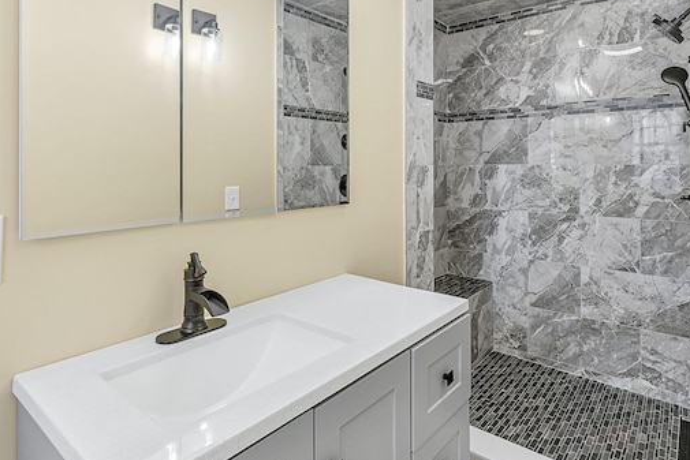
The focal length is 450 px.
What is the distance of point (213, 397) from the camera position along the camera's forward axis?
1.10 m

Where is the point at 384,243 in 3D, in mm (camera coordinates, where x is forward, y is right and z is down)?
(1927, 172, 58)

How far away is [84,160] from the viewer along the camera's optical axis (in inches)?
41.6

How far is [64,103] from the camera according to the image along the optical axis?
1021 millimetres

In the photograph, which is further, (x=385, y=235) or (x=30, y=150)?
(x=385, y=235)

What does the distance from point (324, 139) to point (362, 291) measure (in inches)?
22.1

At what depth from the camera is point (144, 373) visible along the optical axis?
104cm

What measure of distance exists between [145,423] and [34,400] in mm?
265

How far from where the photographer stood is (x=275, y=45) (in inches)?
57.4

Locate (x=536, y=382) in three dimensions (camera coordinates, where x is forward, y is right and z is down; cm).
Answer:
(270, 117, 93)

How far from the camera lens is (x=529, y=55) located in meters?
2.83

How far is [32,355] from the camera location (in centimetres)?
101

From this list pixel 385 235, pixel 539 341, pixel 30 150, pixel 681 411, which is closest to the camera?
pixel 30 150

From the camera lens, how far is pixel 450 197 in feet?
10.8

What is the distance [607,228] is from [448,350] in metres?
1.87

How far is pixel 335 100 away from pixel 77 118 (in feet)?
2.84

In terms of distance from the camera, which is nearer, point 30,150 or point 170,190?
point 30,150

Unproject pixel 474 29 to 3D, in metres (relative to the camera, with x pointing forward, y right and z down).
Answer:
(3.05, 0.90, -1.39)

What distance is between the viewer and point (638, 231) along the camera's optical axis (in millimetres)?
2500

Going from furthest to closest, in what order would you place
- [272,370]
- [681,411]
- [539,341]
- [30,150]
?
[539,341] → [681,411] → [272,370] → [30,150]

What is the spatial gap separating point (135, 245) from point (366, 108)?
3.37 ft

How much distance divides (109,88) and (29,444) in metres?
0.77

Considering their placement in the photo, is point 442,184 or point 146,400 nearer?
point 146,400
